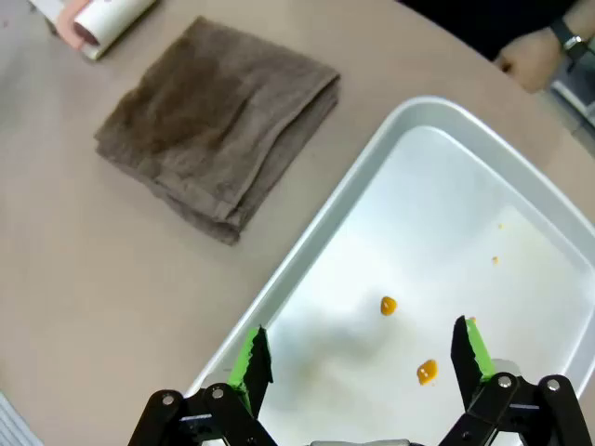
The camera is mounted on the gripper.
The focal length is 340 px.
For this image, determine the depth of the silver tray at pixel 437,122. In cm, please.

25.2 cm

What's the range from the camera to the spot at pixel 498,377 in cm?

8.1 cm

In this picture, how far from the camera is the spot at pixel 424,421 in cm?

22.2 cm

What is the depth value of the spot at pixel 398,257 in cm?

24.5 cm

